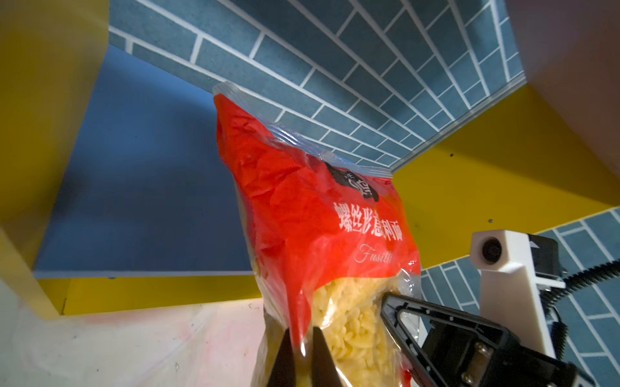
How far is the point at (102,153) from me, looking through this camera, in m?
0.161 meters from the camera.
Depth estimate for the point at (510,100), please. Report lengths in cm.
Around 35.4 centimeters.
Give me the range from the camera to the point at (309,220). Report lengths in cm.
Roughly 9.4 centimeters from the viewpoint.
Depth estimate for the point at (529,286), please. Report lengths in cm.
Close to 13.9 centimeters.
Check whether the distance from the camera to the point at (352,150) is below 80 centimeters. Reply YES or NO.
YES
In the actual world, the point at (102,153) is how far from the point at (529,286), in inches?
Just about 12.1 inches.
